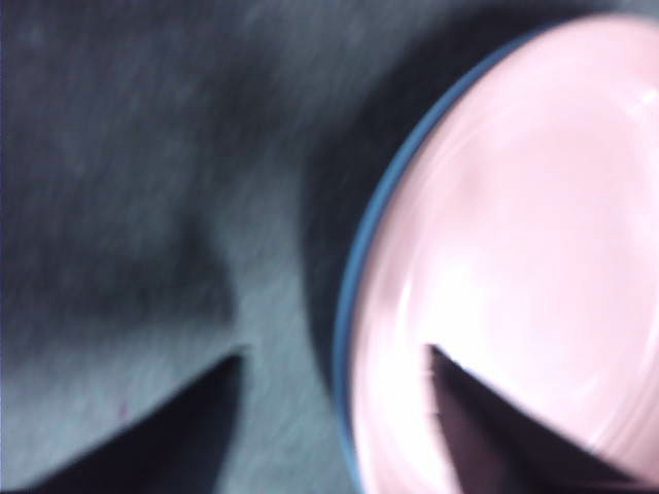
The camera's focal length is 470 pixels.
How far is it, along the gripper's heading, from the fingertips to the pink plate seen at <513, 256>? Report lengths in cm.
Roughly 5.2 cm ahead of the tips.

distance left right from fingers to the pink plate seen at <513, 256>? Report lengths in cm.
Best guess: 6.3 cm to the right.

